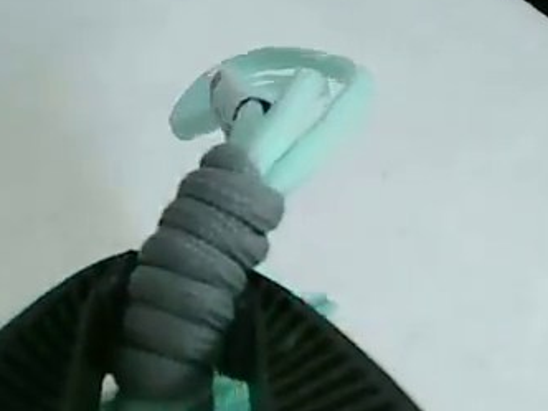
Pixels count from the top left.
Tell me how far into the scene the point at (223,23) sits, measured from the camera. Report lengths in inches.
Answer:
Depth: 14in.
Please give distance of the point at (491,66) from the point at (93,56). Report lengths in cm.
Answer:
Around 20cm.
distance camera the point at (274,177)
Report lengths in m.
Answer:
The depth is 0.14m.
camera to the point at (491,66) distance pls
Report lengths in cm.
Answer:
The point at (491,66) sits about 39cm away.
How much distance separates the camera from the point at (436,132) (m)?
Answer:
The depth is 0.37m.
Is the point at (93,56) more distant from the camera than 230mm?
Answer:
Yes
